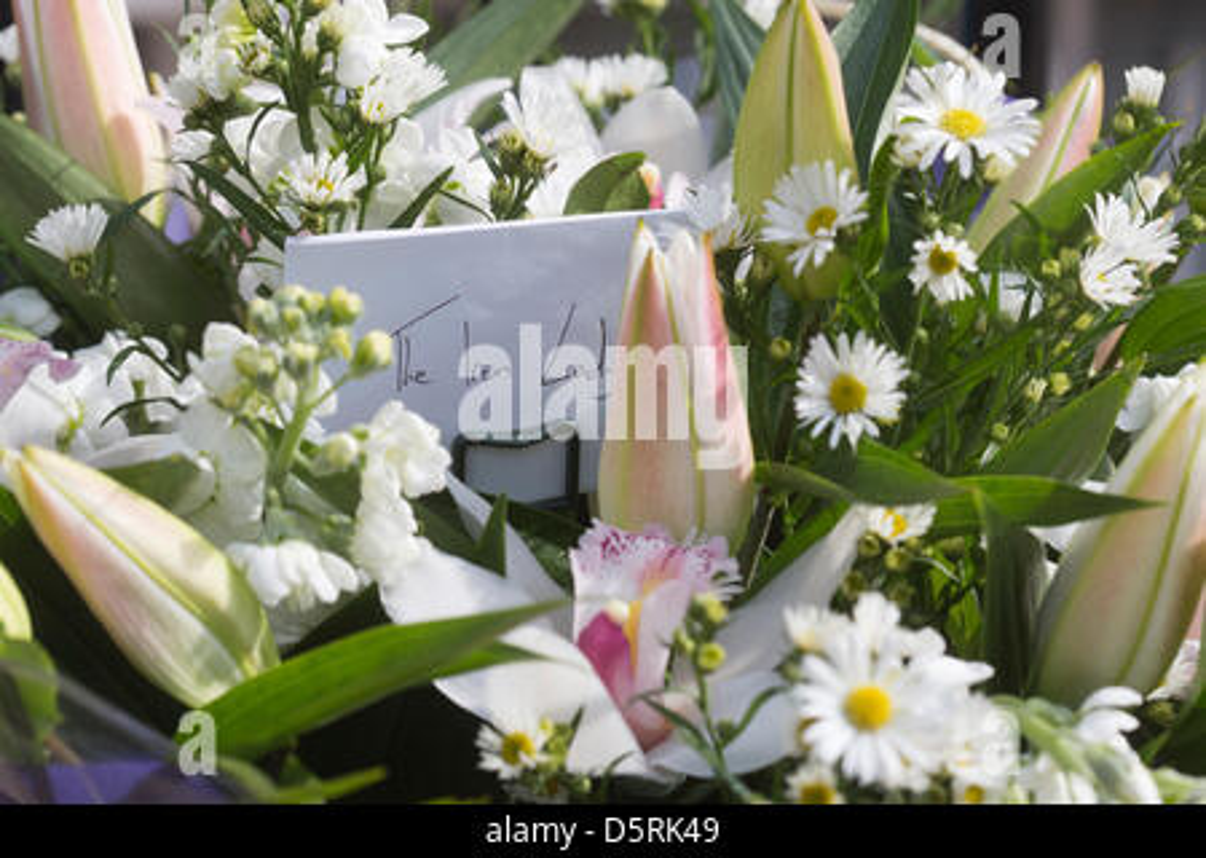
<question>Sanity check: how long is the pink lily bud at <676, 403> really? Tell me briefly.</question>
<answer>The actual length of the pink lily bud at <676, 403> is close to 8.6 centimeters.</answer>
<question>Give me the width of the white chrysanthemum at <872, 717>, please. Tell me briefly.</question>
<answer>To grasp the white chrysanthemum at <872, 717>, the gripper must open about 4.1 centimeters.</answer>
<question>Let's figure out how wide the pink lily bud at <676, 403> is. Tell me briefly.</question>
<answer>The pink lily bud at <676, 403> is approximately 3.9 centimeters in width.</answer>
